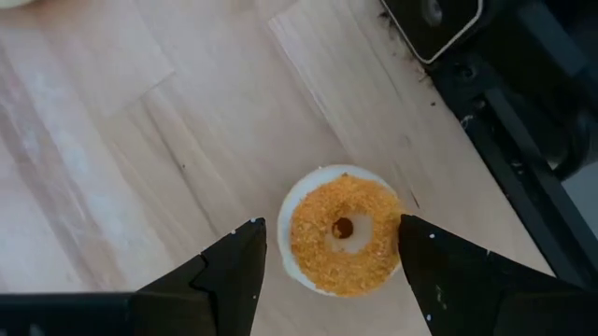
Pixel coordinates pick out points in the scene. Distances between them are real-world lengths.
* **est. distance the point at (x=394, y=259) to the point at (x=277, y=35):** 3.8 in
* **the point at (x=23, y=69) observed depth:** 5.5 in
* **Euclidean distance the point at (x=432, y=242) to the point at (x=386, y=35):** 3.1 in
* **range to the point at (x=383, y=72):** 4.6 in
